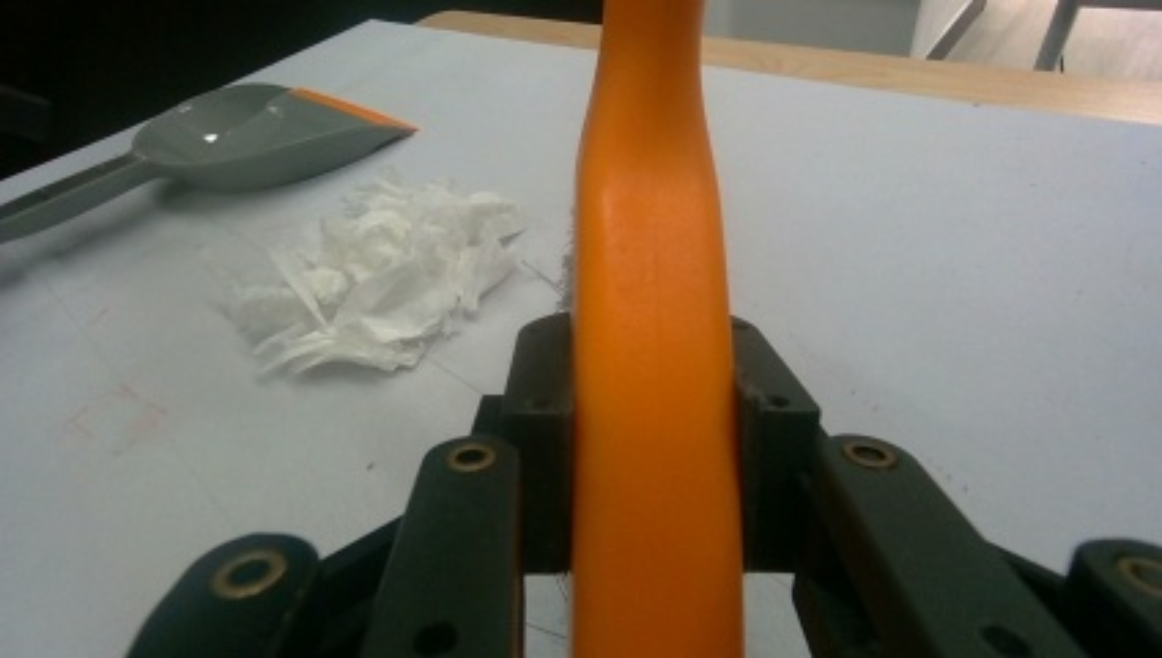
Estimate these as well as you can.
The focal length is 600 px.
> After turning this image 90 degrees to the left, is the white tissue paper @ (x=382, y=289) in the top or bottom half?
bottom
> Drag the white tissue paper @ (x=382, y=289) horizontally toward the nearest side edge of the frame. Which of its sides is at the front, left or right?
left
